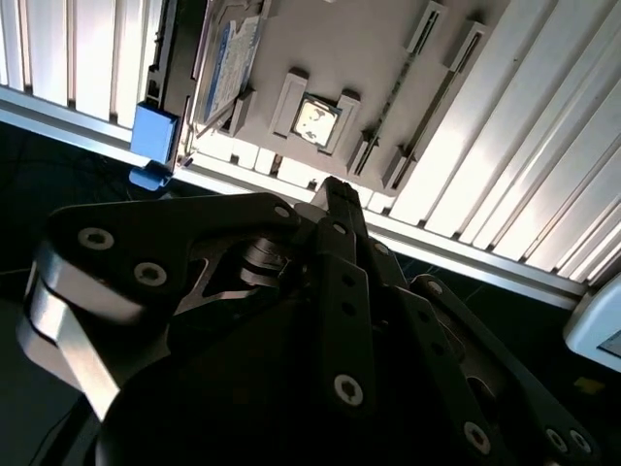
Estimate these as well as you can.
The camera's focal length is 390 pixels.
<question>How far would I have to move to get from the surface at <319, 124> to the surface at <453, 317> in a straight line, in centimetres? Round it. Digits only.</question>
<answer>25</answer>
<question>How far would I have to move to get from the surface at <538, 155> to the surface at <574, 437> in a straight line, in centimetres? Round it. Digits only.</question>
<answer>32</answer>
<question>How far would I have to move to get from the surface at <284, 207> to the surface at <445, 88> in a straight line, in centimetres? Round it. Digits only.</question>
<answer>25</answer>
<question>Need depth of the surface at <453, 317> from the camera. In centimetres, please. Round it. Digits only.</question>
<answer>11</answer>
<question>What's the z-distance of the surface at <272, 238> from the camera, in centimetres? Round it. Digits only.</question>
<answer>11</answer>
